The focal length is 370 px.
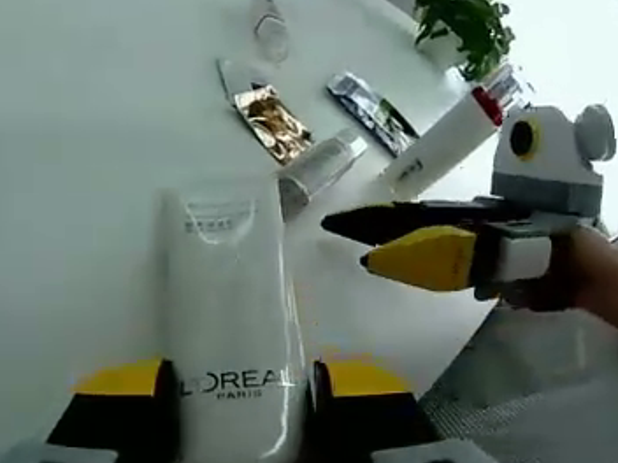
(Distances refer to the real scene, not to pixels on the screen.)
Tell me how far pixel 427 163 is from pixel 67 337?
297 millimetres

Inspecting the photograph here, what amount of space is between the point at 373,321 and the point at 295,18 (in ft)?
1.44

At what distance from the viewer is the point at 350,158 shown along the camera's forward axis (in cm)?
27.6

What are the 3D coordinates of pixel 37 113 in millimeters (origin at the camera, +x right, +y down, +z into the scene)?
(-146, -63, 155)

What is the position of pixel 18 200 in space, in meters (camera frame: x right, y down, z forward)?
(-0.130, -0.011, 0.130)

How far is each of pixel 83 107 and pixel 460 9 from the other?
1073 mm

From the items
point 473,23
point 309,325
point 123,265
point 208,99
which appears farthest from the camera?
point 473,23

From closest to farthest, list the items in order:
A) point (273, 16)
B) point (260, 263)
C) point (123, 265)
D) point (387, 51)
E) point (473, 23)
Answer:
point (260, 263), point (123, 265), point (273, 16), point (387, 51), point (473, 23)

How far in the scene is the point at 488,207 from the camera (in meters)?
0.23

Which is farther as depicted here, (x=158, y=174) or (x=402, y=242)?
(x=158, y=174)

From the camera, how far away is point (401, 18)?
4.167 ft

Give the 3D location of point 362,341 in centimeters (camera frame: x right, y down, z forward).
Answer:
(3.5, 6.9, 22.7)

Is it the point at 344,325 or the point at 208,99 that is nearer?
the point at 344,325

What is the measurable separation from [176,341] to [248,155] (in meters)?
0.17

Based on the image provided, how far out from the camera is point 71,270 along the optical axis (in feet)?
0.44

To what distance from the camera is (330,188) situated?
0.29 metres

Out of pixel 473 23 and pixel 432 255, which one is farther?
pixel 473 23

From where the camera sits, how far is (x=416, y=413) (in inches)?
3.21

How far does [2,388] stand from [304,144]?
26.4cm

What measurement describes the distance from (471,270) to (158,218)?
0.15 meters

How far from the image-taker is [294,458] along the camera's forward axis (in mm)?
92

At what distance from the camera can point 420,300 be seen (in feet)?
0.96

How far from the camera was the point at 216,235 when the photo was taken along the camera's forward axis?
0.454 feet
